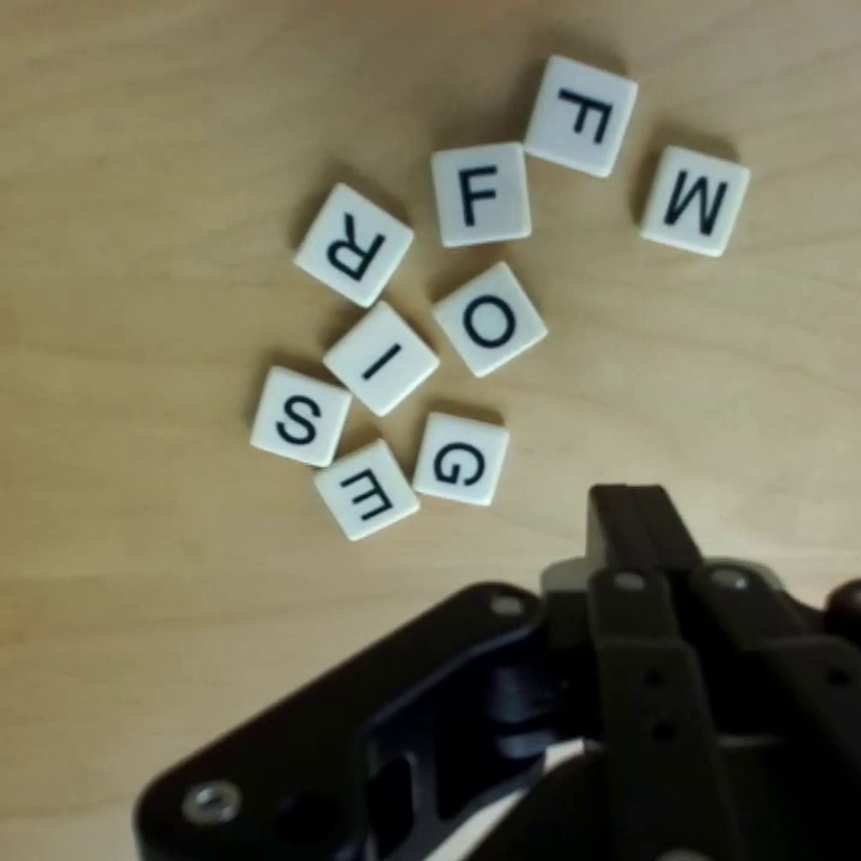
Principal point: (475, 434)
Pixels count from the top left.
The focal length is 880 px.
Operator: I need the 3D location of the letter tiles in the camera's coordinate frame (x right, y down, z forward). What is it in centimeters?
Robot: (0.3, -2.5, 18.8)
